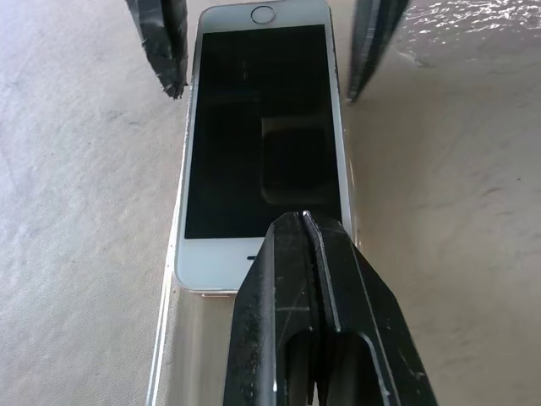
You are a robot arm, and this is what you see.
point (x=209, y=203) distance to camera: 0.105 metres.
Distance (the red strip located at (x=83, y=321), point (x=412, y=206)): Not found.
